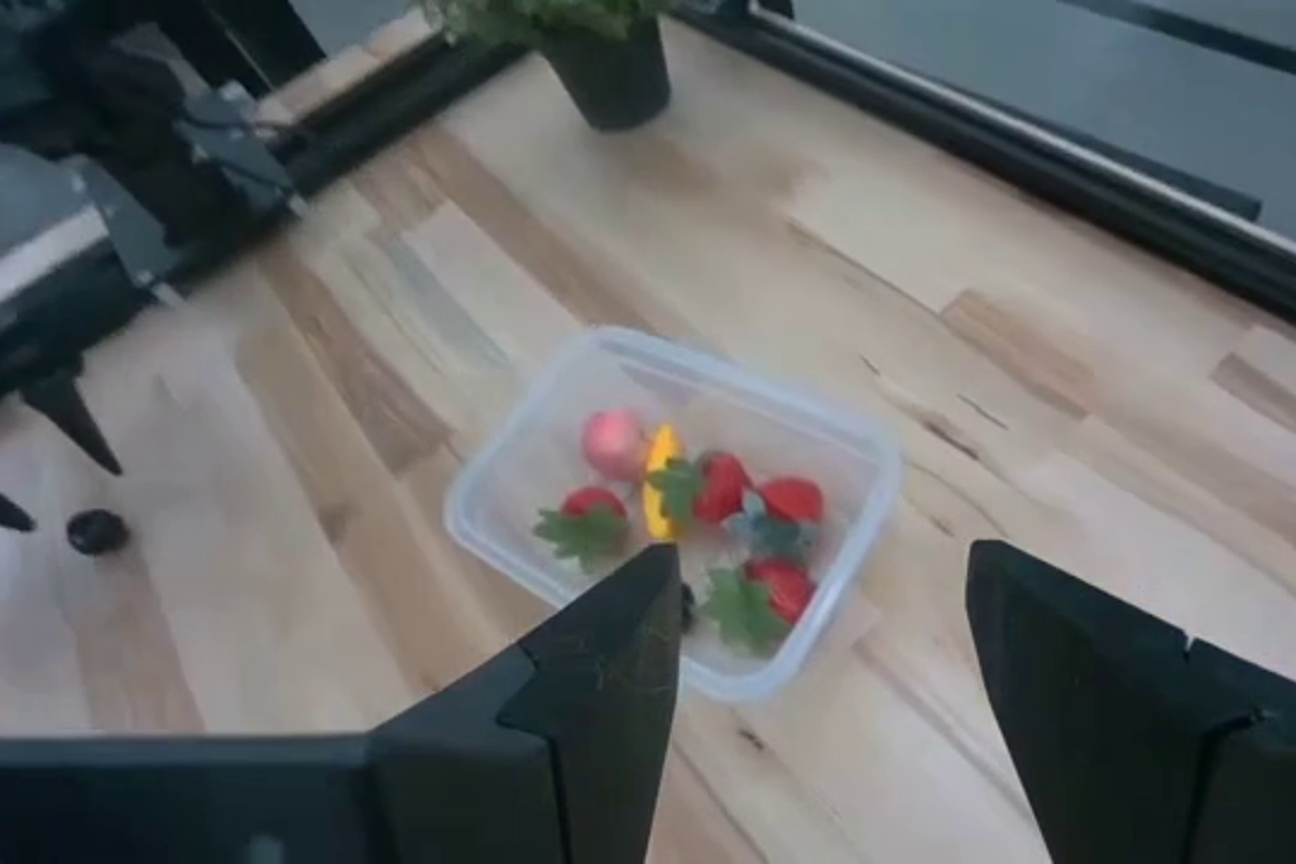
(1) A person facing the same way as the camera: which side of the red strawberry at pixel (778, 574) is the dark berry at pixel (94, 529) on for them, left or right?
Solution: left
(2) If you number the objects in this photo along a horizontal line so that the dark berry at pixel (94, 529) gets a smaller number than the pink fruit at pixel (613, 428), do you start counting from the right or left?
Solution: left
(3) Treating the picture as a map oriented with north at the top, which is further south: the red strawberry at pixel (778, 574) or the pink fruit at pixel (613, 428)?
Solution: the red strawberry
